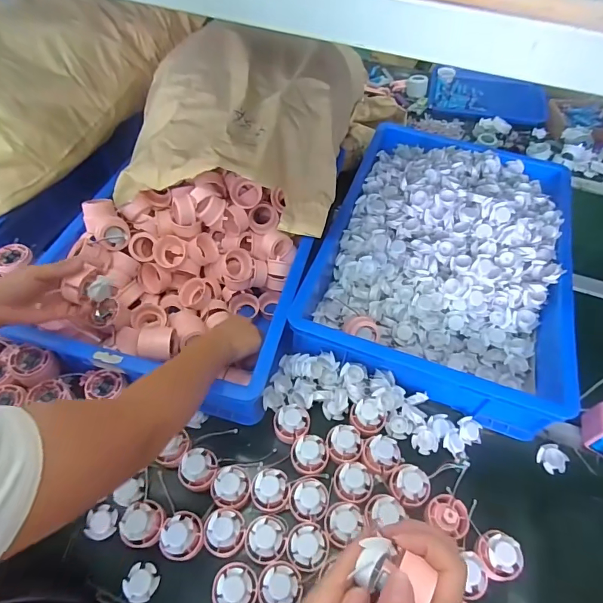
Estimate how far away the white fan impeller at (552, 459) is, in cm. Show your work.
Endpoints: (536, 459), (569, 459)
Real size ≈ 5.0 cm
Size in the image = 569 − 536 = 33 px
Focal length ≈ 410 px
Distance = focal length × real size / size in the image = 410 × 5.0 / 33 = 62.1 cm
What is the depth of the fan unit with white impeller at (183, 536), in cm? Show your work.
Endpoints: (180, 511), (180, 561)
Real size ≈ 6.5 cm
Size in the image = 561 − 511 = 50 px
Distance = focal length × real size / size in the image = 410 × 6.5 / 50 = 53.3 cm
